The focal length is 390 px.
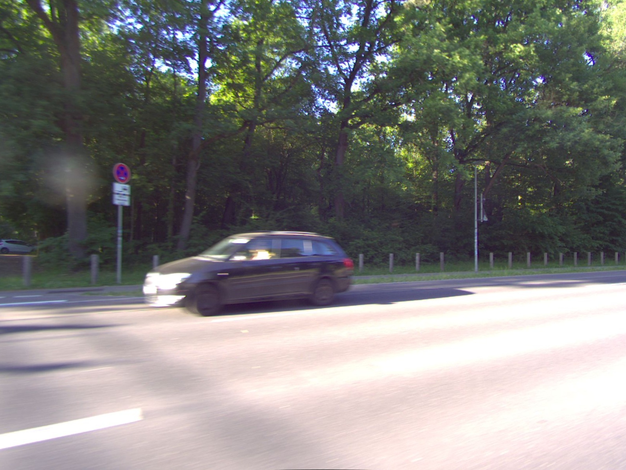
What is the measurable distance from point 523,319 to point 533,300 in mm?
2396

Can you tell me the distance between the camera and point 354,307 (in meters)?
7.65

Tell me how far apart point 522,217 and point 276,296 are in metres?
26.2

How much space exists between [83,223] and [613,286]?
18326mm

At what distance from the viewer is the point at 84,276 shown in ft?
42.5

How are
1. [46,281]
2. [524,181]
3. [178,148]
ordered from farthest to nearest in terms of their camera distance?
1. [524,181]
2. [178,148]
3. [46,281]

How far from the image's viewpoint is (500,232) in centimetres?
2615

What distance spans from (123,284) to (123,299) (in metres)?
3.42

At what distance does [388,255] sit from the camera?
20.7 m

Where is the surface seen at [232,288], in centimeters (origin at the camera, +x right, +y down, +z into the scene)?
(-148, 95, 721)

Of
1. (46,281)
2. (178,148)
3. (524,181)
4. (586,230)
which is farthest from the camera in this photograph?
(524,181)

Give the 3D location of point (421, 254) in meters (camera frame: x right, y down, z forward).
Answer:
(6.12, 1.06, 21.33)

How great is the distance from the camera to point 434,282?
11.6 meters

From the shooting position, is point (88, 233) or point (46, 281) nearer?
point (46, 281)

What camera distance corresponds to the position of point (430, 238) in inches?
943

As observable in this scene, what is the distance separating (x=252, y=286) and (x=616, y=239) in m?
34.7

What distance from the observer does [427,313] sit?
7.12 metres

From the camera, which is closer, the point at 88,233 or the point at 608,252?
the point at 88,233

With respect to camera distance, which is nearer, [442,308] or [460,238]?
[442,308]

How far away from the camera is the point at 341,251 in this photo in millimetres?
8891

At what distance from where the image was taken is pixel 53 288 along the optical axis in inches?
417

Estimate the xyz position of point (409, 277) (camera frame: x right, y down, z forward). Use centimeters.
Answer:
(323, 136, 1280)

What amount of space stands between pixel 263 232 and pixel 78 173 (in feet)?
24.7
